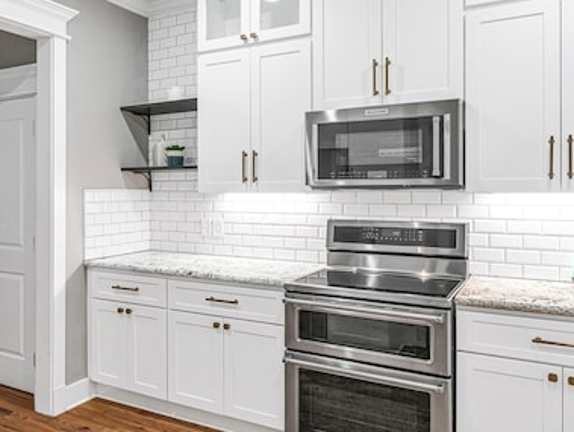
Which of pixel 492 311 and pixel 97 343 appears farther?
pixel 97 343

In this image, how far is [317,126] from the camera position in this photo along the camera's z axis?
297 centimetres

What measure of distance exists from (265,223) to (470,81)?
1.51 meters

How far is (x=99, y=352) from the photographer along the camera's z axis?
11.3 feet

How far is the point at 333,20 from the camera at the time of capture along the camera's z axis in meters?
2.94

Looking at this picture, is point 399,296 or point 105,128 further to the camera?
point 105,128

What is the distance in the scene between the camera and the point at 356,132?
2880 millimetres

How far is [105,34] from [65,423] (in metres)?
2.49

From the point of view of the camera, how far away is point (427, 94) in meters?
2.75

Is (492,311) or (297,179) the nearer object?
(492,311)

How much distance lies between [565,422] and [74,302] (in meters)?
2.68

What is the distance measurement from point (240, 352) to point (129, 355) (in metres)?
0.80

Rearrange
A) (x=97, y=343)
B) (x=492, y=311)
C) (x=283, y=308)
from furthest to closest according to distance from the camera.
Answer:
(x=97, y=343)
(x=283, y=308)
(x=492, y=311)

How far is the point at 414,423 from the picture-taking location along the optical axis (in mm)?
2522

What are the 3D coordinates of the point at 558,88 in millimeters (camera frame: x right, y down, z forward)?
(1192, -568, 2524)

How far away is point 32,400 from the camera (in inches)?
137

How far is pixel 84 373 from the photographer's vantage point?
11.4 feet

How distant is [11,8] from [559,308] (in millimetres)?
3041

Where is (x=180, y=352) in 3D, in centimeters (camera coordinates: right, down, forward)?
(-62, 78, 314)

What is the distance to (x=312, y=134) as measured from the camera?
9.78ft

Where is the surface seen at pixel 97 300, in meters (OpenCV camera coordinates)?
(-1.21, 0.54, 3.42)

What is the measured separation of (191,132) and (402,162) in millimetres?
1656

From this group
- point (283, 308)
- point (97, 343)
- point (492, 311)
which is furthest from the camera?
point (97, 343)
